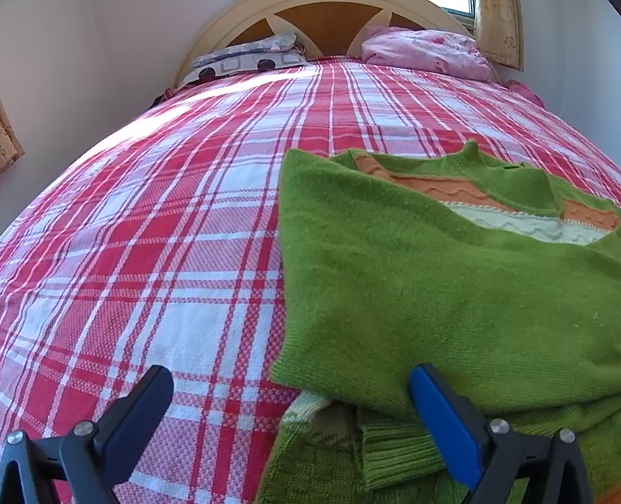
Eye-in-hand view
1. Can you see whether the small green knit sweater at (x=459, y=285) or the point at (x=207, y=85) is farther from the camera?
The point at (x=207, y=85).
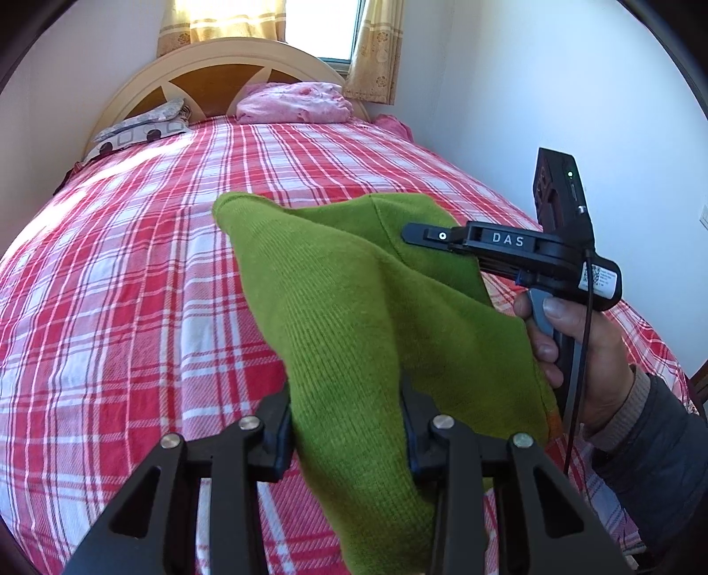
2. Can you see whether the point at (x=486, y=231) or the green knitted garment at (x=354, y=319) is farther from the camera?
The point at (x=486, y=231).
